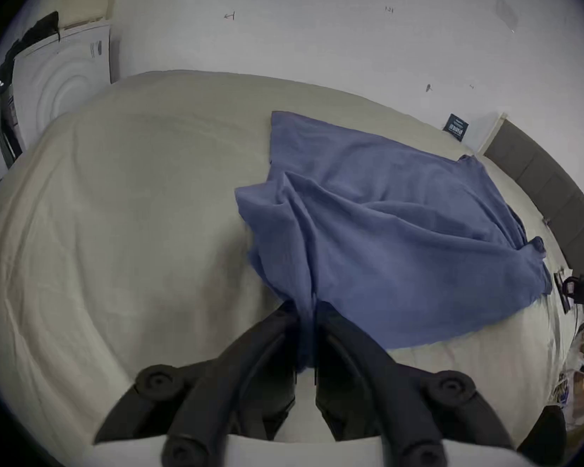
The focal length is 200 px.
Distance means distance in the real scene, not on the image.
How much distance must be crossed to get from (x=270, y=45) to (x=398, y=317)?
38.39 inches

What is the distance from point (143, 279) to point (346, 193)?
0.207 meters

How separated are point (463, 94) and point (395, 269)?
1.221 m

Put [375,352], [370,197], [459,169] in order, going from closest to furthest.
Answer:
[375,352] → [370,197] → [459,169]

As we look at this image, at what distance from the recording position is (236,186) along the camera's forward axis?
19.0 centimetres

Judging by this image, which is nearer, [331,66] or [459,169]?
[459,169]

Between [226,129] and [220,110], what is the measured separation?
3.56 inches

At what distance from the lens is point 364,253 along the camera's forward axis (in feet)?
0.550

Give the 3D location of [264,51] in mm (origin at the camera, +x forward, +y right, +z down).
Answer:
(601, -136, -757)

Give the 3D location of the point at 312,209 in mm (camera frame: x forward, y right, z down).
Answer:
(183, 19, -22)

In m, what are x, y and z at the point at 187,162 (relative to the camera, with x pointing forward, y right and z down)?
(0.201, -0.121, -0.079)

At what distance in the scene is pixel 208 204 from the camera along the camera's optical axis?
17.0 centimetres

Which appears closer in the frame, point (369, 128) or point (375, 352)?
point (375, 352)

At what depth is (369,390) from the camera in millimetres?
47

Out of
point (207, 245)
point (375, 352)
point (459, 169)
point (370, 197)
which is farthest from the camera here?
point (459, 169)

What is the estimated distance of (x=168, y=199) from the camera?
16.4 centimetres

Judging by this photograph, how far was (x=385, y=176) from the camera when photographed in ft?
0.813

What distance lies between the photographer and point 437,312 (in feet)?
0.512

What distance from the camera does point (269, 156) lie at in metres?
0.233

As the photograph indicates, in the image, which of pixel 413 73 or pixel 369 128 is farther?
pixel 413 73

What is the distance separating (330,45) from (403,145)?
667 millimetres

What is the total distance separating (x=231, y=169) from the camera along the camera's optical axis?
20.5 cm
